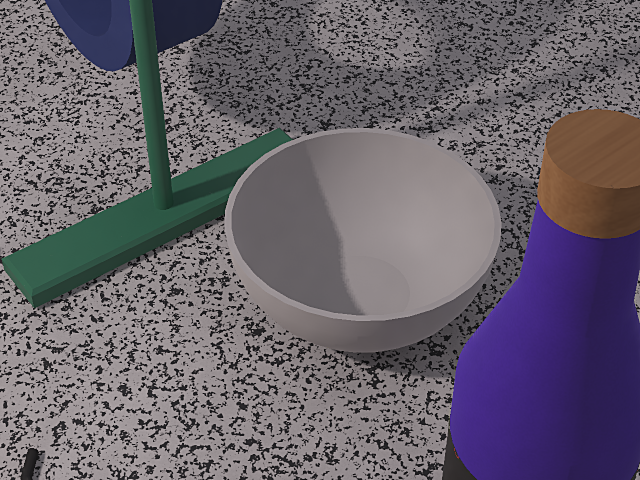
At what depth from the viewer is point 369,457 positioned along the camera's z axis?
528mm

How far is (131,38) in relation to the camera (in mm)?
563

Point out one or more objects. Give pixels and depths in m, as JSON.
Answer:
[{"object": "bowl", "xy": [362, 237], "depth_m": 0.611}]

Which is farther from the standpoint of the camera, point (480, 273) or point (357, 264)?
point (357, 264)

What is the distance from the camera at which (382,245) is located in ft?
1.997

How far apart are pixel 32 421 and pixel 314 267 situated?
0.486 feet

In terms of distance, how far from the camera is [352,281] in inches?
23.37

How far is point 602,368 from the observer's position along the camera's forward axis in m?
0.347

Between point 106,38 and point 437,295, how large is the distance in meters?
0.193

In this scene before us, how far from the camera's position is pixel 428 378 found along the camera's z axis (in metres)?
0.558

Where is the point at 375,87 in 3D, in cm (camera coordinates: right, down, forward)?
(3.1, -8.4, 70.3)

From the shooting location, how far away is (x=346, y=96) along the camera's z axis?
0.697 meters

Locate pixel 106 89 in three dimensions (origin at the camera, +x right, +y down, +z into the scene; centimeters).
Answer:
(-11.8, -8.3, 70.1)

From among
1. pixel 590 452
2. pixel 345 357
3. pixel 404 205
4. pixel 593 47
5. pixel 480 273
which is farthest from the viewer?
pixel 593 47

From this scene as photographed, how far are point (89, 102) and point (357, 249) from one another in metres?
0.185

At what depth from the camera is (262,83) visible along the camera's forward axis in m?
0.705

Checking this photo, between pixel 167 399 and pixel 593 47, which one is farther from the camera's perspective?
pixel 593 47

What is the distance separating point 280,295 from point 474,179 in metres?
0.112
